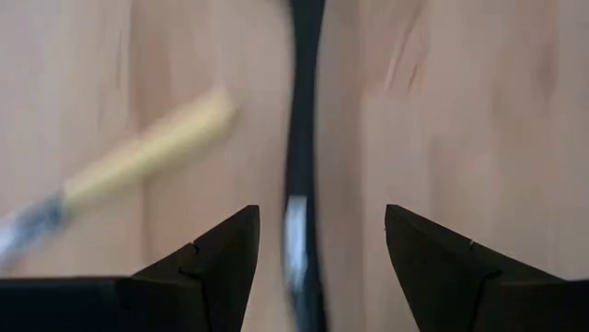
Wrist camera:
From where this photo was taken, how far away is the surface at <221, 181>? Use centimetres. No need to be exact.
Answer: 18 centimetres.
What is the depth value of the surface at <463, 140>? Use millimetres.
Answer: 200 millimetres.
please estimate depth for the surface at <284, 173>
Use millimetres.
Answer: 188 millimetres.
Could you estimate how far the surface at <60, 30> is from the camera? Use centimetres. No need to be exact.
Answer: 17 centimetres.
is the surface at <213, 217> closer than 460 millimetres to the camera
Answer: Yes.
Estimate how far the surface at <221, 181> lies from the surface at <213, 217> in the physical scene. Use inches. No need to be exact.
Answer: 1 inch.
